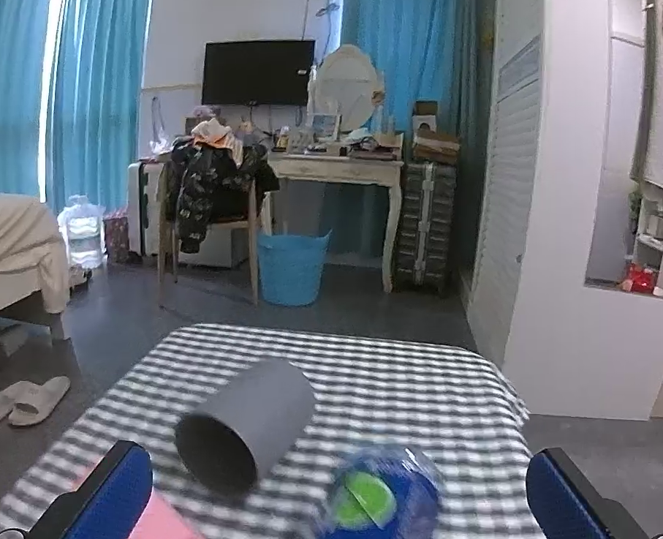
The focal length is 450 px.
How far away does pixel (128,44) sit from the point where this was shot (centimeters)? around 287.2 cm
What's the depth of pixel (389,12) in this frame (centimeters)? around 246.8 cm
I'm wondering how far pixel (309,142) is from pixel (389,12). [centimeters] around 99.8 cm
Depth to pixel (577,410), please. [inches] around 49.7 in
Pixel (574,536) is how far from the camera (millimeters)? around 70 mm
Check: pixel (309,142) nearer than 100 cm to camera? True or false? false
